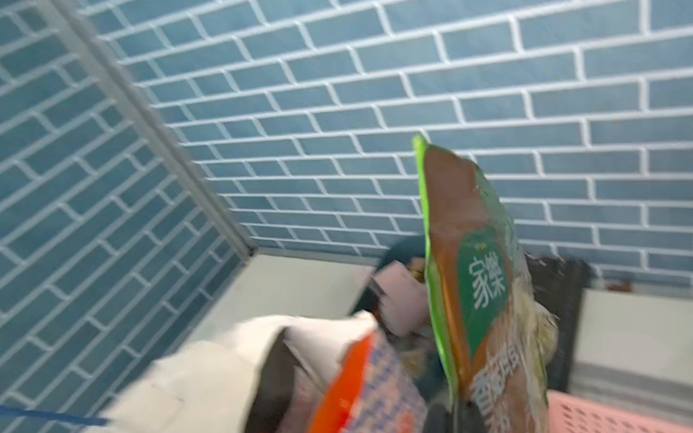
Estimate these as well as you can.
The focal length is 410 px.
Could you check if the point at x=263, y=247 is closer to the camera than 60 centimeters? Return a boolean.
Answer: False
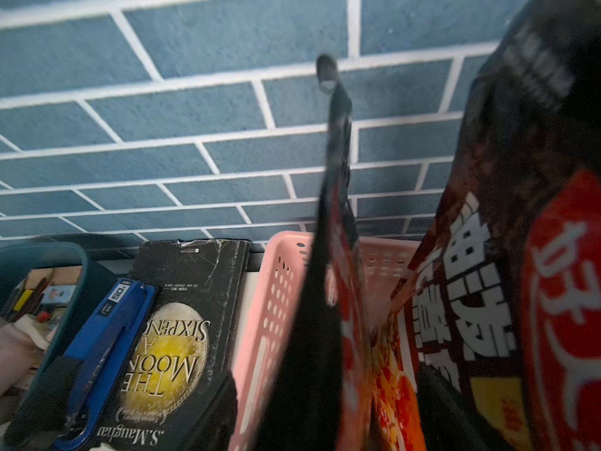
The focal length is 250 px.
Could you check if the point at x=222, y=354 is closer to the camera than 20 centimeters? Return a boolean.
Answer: False
